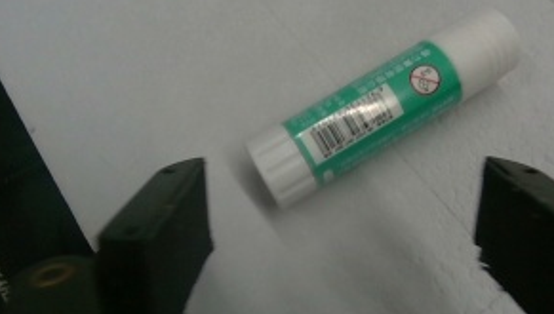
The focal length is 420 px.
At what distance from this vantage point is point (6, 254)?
0.611 ft

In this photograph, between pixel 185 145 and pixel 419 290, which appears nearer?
pixel 419 290

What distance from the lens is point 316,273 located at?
14.1cm

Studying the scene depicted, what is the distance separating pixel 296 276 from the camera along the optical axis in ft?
0.466

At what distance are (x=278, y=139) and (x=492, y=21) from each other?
83mm

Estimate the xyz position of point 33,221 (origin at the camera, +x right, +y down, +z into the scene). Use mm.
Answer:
(-112, 30, 198)

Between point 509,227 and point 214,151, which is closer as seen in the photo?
point 509,227

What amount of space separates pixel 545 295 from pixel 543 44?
0.410 feet

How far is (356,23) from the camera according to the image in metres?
0.170

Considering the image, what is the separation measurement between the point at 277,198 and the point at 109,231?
0.220ft

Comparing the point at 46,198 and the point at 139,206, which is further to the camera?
the point at 46,198

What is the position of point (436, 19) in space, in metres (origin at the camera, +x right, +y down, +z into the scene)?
(0.066, -0.056, 0.166)

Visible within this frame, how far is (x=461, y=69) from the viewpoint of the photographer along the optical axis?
13.2cm

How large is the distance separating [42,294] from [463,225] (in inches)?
4.93

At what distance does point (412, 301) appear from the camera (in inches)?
5.28

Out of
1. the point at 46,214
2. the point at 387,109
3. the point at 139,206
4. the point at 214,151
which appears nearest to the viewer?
the point at 139,206

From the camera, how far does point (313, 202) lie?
0.149 meters

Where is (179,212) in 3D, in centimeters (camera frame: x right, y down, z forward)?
(-1.9, 1.1, 8.3)

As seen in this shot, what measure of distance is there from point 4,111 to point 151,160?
9.5 centimetres

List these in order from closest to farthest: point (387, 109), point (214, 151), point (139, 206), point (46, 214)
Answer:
point (139, 206) → point (387, 109) → point (214, 151) → point (46, 214)

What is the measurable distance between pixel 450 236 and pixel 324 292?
0.047 metres

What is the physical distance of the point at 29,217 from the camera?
0.652 feet

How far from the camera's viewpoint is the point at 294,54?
170mm
